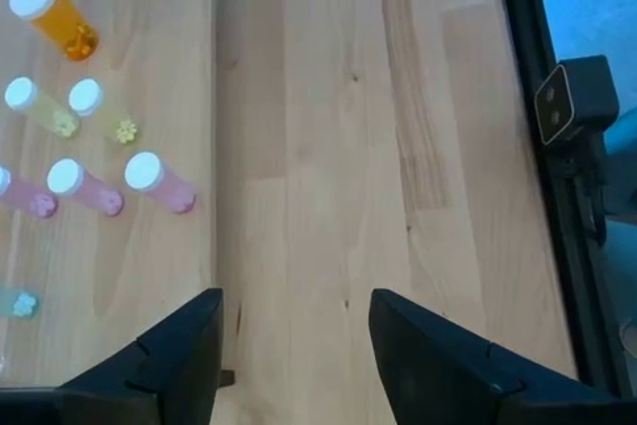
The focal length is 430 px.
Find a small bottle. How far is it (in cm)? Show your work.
Position in the image: (29, 100)
Edge pixels: (10, 85), (72, 135)
Apparent size = √((72 − 10)² + (135 − 85)²) = 80 px
Real size ≈ 6.4 cm
Depth = focal length × real size ÷ apparent size = 430 × 6.4 ÷ 80 = 34.4 cm
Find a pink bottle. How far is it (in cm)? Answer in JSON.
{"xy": [73, 183], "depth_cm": 30.1}
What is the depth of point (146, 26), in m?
0.404
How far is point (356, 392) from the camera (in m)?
0.310
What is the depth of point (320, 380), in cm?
31.9
